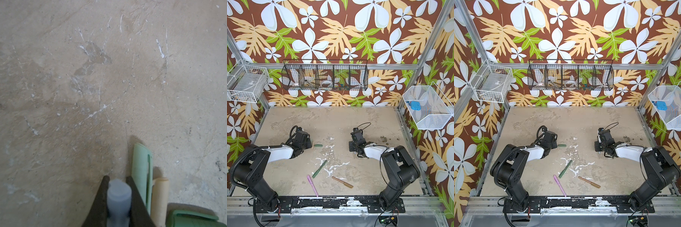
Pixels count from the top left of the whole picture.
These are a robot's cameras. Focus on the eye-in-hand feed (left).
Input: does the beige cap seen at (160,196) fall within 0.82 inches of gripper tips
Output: No
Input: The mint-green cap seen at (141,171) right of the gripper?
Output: Yes
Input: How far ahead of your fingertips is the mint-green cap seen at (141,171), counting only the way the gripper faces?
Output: I'd say 0.5 inches.
